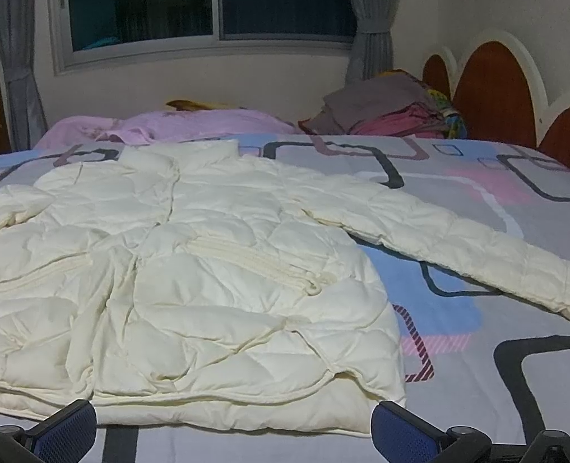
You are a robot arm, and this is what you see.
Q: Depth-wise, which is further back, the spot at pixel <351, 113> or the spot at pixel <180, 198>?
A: the spot at pixel <351, 113>
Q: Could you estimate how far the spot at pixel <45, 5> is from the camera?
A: 177.0 cm
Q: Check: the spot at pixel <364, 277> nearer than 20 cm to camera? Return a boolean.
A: false
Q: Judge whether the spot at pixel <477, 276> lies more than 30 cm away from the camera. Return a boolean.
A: true
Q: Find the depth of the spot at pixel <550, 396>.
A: 30.3 cm
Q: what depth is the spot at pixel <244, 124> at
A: 114.6 cm
